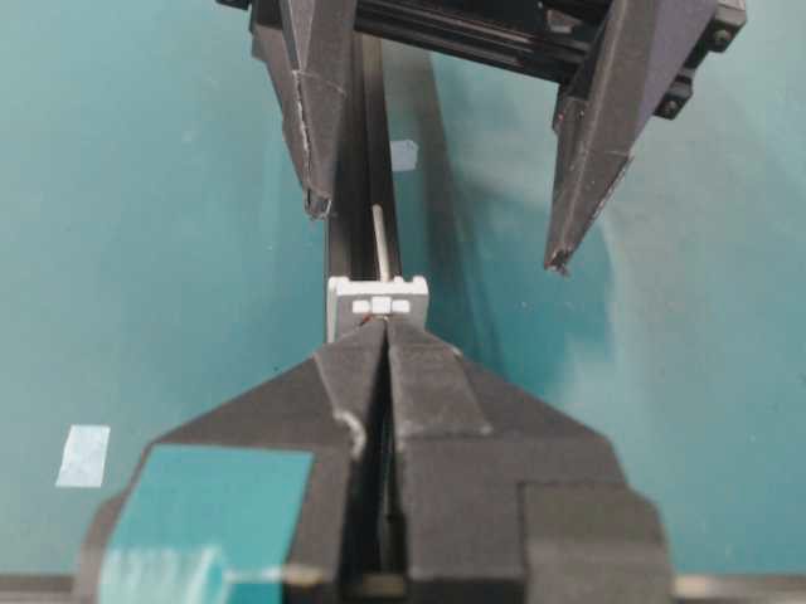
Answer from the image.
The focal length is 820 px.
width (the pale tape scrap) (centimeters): 1
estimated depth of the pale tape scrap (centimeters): 21
